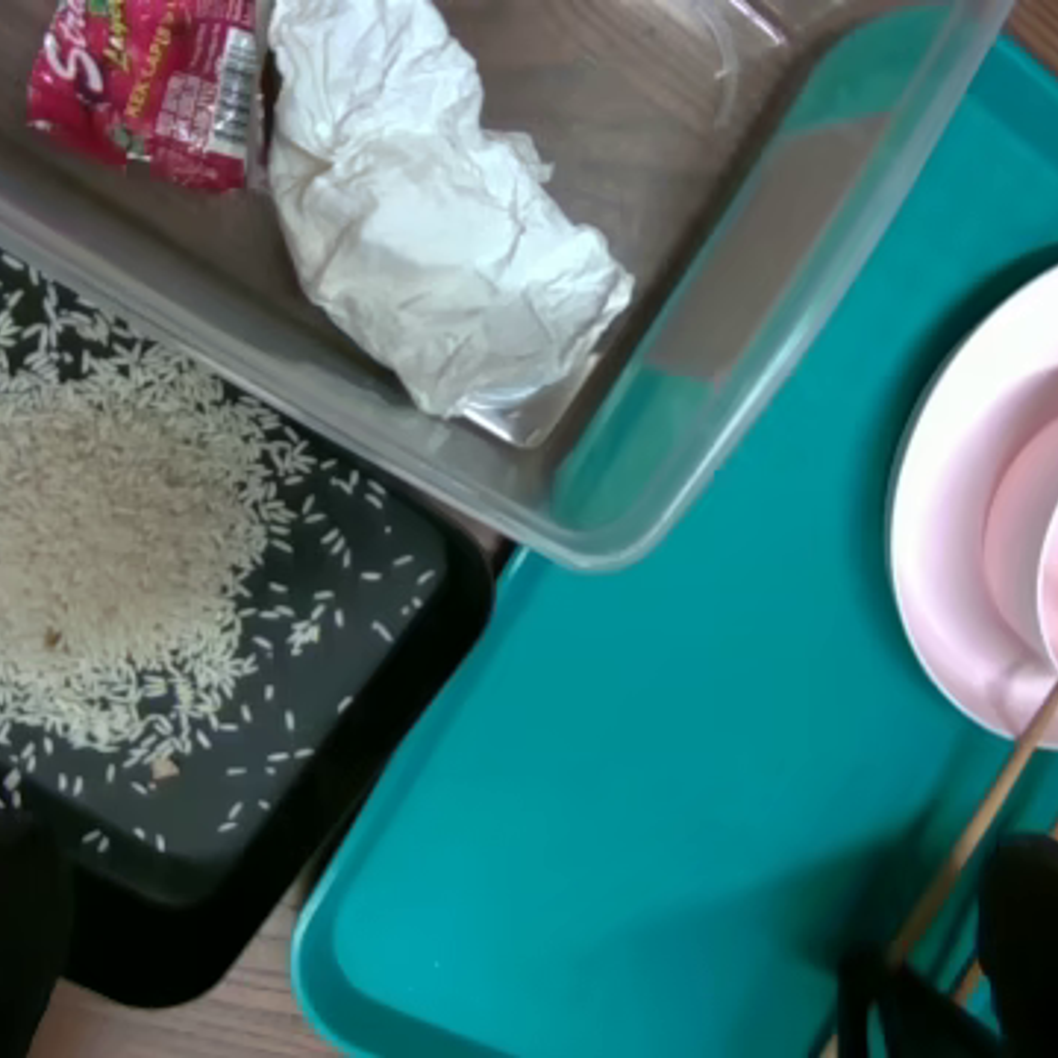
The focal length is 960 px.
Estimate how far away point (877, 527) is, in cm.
34.4
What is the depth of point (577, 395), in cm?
30.6
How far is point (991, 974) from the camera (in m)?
0.094
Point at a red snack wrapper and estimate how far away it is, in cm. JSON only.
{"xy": [145, 77], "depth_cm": 25.8}
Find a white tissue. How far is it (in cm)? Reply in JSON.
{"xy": [477, 289], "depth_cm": 25.8}
